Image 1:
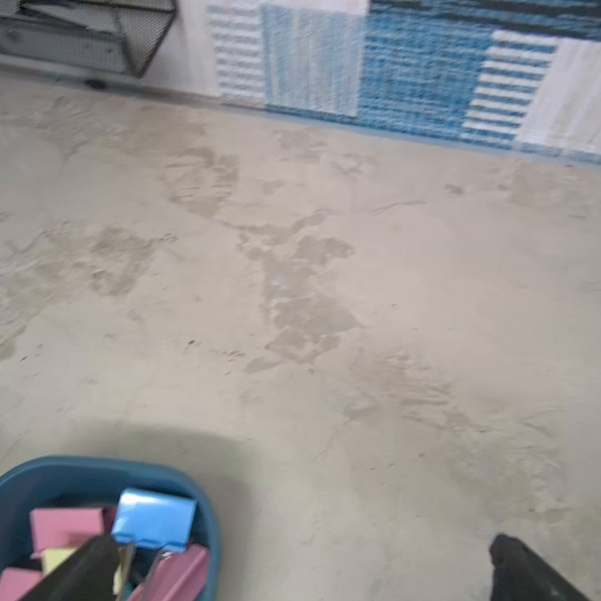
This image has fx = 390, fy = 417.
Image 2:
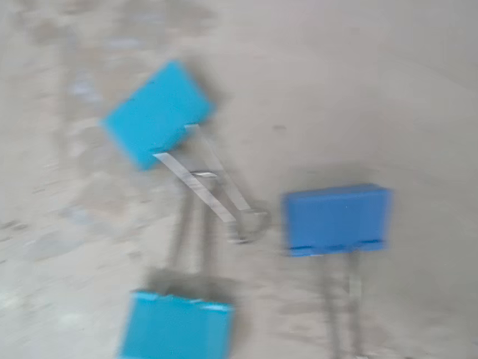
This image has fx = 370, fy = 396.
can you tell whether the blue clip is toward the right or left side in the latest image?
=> right
